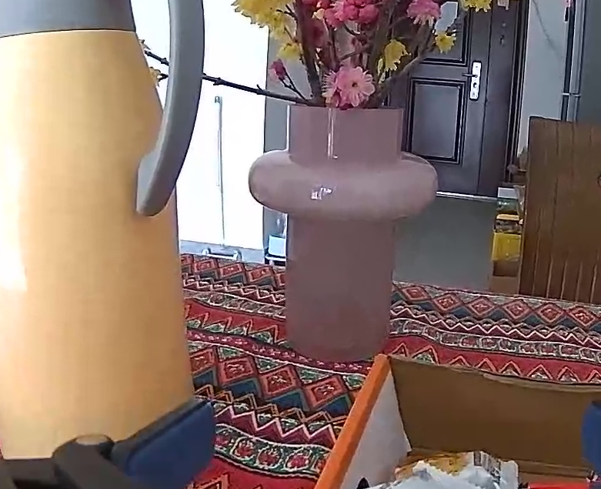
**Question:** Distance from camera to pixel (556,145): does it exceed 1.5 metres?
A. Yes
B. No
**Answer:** B

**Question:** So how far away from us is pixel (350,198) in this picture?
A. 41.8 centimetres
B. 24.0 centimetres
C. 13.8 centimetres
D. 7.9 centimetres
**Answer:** A

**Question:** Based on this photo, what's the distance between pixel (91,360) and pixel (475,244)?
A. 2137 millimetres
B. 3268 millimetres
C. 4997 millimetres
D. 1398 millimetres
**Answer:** B

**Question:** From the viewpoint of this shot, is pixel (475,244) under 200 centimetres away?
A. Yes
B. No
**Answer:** B

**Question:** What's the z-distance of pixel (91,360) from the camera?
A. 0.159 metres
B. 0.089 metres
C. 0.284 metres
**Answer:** C

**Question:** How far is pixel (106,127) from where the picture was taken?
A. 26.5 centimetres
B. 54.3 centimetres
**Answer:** A

